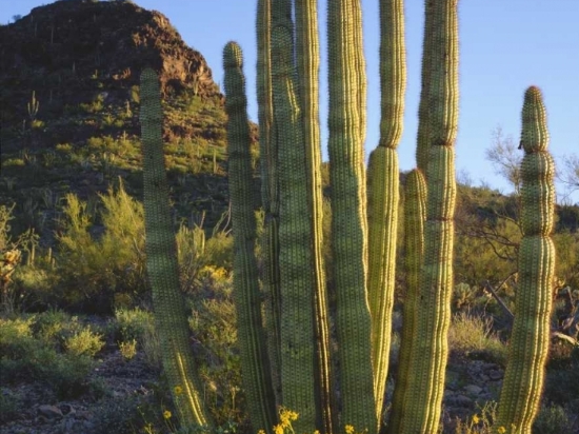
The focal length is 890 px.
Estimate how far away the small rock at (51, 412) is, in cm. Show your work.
Opposite edges: (37, 410), (62, 411)
Real span: about 24.8 cm
Span in the image = sqrt((62 - 37)^2 + (411 - 410)^2) = 25 px
Depth = focal length * real span / span in the image = 890 * 24.8 / 25 = 882.9 cm
